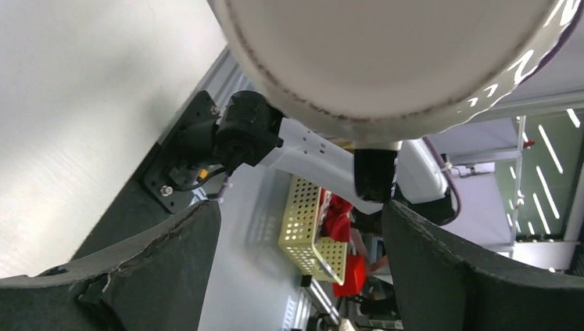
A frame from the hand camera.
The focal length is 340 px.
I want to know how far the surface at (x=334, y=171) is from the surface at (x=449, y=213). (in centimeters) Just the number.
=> 16.3
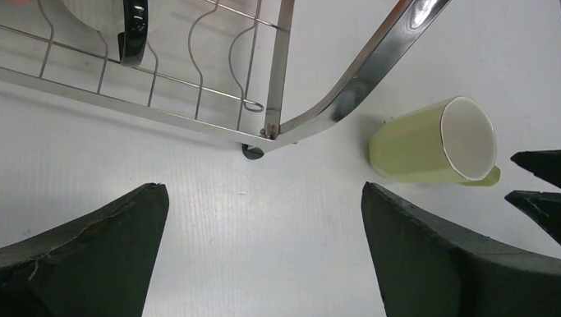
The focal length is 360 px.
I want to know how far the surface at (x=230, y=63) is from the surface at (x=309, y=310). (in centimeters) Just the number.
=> 26.5
